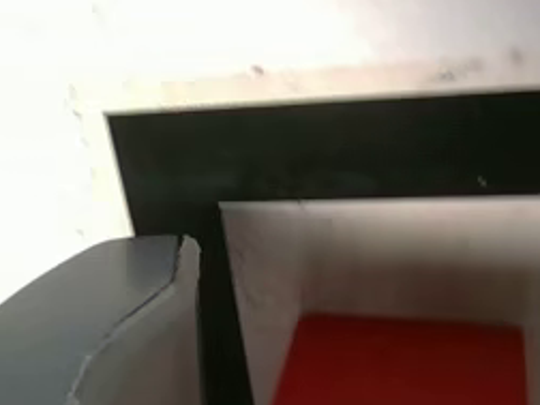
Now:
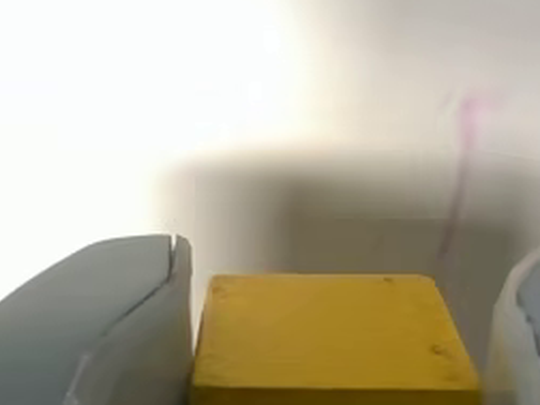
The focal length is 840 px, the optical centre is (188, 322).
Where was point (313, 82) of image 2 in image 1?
out of view
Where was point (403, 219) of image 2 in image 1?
out of view
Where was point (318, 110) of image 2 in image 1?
out of view
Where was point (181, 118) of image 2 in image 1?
out of view
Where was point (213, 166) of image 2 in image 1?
out of view
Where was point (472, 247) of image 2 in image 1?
out of view
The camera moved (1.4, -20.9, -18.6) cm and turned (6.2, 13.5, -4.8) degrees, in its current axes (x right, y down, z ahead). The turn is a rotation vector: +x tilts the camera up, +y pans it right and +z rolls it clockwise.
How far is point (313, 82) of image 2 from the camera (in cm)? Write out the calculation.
Same point in image 1: out of view, so can't triangulate
Estimated depth ≈ 18.2 cm
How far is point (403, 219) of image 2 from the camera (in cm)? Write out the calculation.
Same point in image 1: out of view, so can't triangulate
Estimated depth ≈ 19.5 cm
